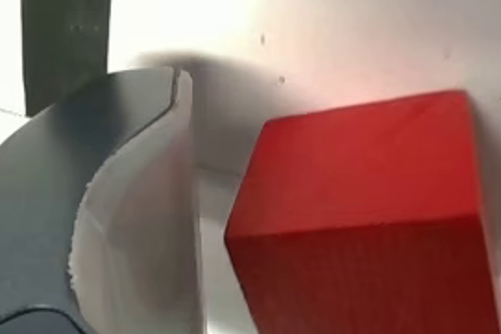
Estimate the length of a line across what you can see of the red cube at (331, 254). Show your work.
True size: about 4.0 cm
Edge pixels: (234, 268), (487, 233)
Size in pixels = sqrt((487 - 234)^2 + (268 - 233)^2) = 255 px
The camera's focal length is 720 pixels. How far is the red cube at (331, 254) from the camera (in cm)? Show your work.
Depth = focal length * true size / size in pixels = 720 * 4.0 / 255 = 11.3 cm
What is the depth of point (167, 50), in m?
0.149
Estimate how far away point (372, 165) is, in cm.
12.3
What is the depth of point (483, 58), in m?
0.132
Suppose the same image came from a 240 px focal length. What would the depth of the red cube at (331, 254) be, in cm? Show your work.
Depth = focal length * true size / size in pixels = 240 * 4.0 / 255 = 3.8 cm
